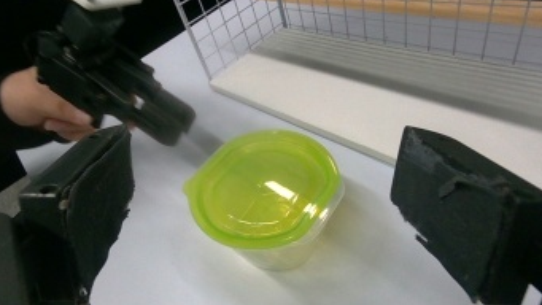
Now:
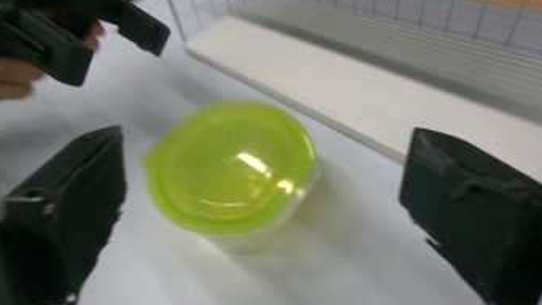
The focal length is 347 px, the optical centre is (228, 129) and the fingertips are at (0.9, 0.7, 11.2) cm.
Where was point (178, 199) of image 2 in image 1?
[218, 220]
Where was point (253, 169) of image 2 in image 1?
[284, 191]
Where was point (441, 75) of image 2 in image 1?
[453, 94]
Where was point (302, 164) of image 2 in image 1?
[328, 185]
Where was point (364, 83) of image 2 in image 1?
[382, 107]
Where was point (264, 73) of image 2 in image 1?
[287, 104]
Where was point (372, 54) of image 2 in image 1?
[386, 80]
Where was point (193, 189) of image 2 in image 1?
[230, 211]
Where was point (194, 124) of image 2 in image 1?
[228, 153]
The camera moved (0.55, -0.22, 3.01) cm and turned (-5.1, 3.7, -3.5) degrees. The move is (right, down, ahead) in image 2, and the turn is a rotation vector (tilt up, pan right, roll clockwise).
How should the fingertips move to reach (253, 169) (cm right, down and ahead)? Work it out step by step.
In image 1: (284, 191)
Lens distortion: small
Corrected for the turn = (284, 191) rotated by (5.1, -3.7, 3.5) degrees = (258, 162)
Shift in y = 162 - 169 = -7 px, too small to triangulate
Estimated depth ~ 22.8 cm
Right of the camera = (x - centre x) * depth / focal length = (253 - 228) * 22.8 / 347 = 1.6 cm
Down from the camera = (y - centre y) * depth / focal length = (169 - 129) * 22.8 / 347 = 2.6 cm
From the fingertips = (right, down, depth) - fingertips = (1.6, 2.6, 22.8) - (0.9, 0.7, 11.2) = (0.7, 1.9, 11.6) cm
If I closed now, would that point be between the fingertips? no
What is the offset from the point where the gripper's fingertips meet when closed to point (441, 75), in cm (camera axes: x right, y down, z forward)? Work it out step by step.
In image 1: (453, 94)
Lens distortion: small
Corrected for the turn = (453, 94) rotated by (5.1, -3.7, 3.5) degrees = (427, 77)
Shift in x = 427 - 441 = -14 px
Pixels from centre = 427 - 228 = 199 px
Depth = (focal length * move right - pixels from centre * move ahead) / shift = (347 * 0.55 - 199 * 3.01) / (-14) = (190.85 - 598.99) / (-14) = -408.14 / (-14) = 29.2 cm
Right of the camera ~ 18.1 cm
Down from the camera ~ -4.6 cm
From the fingertips = (right, down, depth) - fingertips = (18.1, -4.6, 29.2) - (0.9, 0.7, 11.2) = (17.2, -5.3, 18.0) cm
If I closed now, would that point be between the fingertips? no
